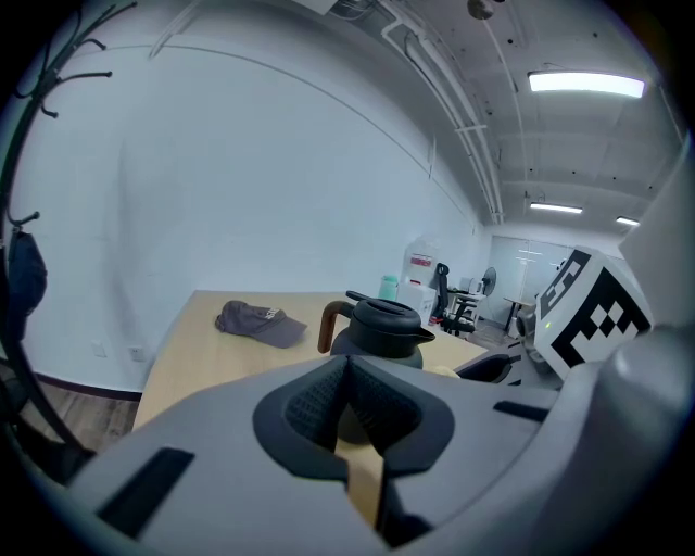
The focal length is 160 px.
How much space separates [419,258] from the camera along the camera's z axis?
59.36 inches

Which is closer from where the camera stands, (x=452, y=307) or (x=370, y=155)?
(x=370, y=155)

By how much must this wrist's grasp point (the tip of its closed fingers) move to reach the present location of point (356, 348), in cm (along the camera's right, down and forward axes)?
(0.5, 4.1, 9.2)

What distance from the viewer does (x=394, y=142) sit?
4.038 ft

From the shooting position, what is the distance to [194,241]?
2.036 ft

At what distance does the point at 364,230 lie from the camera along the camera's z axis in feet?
4.004

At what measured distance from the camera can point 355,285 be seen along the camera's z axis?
127.5cm

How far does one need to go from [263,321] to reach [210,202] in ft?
2.183

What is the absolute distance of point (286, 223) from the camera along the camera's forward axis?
2.866ft

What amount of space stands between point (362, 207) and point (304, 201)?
1.470 feet

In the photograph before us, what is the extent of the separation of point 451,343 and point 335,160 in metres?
1.212

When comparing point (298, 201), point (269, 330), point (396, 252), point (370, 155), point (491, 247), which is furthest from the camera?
point (491, 247)

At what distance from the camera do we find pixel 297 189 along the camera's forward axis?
2.834 ft

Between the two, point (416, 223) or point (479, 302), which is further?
point (479, 302)

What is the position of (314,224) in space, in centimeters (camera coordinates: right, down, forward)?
(-19.6, -31.4, 97.5)

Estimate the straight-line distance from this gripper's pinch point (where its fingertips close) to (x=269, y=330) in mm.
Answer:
419

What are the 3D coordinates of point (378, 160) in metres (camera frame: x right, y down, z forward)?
(0.259, -0.934, 1.163)

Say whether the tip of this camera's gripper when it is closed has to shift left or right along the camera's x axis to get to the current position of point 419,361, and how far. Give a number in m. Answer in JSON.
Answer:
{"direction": "right", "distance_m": 0.092}

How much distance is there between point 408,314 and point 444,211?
2.404m

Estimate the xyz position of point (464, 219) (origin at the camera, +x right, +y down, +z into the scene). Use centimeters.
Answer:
(214.6, -101.4, 254.9)

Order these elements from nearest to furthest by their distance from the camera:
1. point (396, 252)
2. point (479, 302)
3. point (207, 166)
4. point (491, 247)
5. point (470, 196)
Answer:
1. point (207, 166)
2. point (396, 252)
3. point (479, 302)
4. point (470, 196)
5. point (491, 247)

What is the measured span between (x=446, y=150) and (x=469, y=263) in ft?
7.993

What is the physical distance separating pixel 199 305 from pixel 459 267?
3559 mm

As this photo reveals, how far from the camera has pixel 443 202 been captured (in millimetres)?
1955

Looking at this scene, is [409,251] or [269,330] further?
[409,251]

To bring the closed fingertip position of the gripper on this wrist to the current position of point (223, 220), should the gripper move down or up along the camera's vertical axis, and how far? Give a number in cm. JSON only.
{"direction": "up", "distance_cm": 32.3}

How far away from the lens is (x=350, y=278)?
1.229 metres
